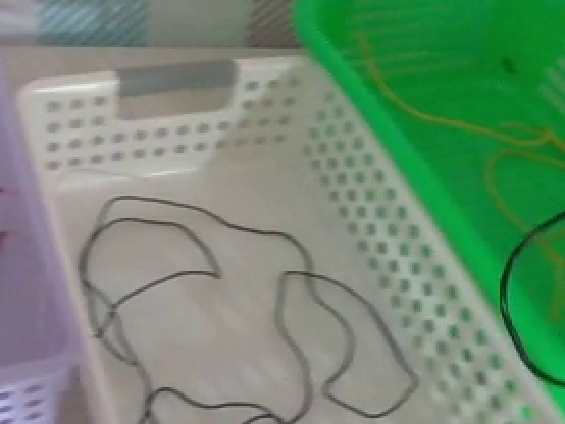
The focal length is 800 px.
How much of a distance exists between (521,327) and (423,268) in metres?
0.072

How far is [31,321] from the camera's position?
0.436 m

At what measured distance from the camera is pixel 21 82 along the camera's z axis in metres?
0.590

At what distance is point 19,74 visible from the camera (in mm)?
598

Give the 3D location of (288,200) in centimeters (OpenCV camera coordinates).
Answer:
(0.3, -0.7, 56.3)

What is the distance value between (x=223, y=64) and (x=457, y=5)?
9.54 inches

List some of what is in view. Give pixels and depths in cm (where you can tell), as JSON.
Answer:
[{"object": "white basket", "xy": [219, 333], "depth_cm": 47.7}, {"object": "yellow cable", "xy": [531, 149]}, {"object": "green basket", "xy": [347, 58]}]

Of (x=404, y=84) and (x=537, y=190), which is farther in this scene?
(x=404, y=84)

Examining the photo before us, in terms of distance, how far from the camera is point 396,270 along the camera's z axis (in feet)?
1.635

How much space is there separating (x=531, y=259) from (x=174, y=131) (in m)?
0.257

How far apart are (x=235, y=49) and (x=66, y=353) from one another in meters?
0.398

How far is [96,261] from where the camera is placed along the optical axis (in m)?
0.489

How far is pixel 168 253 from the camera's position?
509 mm

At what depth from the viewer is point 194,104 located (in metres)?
0.529

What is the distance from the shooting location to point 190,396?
442 mm

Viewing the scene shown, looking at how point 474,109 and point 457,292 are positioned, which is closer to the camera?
point 457,292

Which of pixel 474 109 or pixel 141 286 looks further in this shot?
pixel 474 109

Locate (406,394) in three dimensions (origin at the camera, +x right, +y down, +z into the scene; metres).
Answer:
(0.071, 0.106, 0.475)
